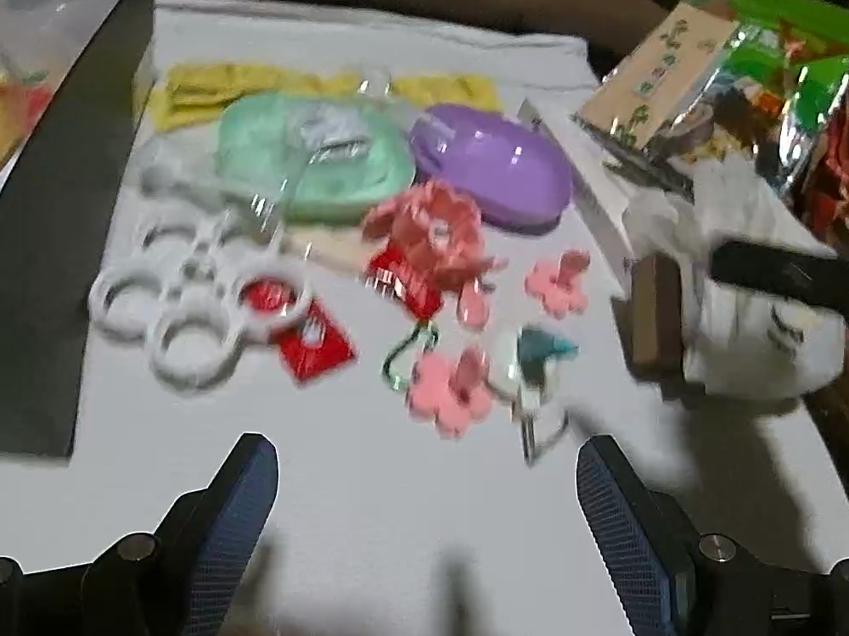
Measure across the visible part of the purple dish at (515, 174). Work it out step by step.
Actual size ≈ 12.3 cm
Edge pixels: (414, 128), (567, 204)
Apparent size = √((567 − 414)² + (204 − 128)²) = 171 px
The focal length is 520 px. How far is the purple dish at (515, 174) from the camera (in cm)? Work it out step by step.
Depth = focal length × actual size / apparent size = 520 × 12.3 / 171 = 37.4 cm
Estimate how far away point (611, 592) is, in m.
0.20
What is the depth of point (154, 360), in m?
0.21
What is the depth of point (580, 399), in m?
0.27
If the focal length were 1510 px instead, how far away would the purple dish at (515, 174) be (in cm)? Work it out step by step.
Depth = focal length × actual size / apparent size = 1510 × 12.3 / 171 = 108.6 cm
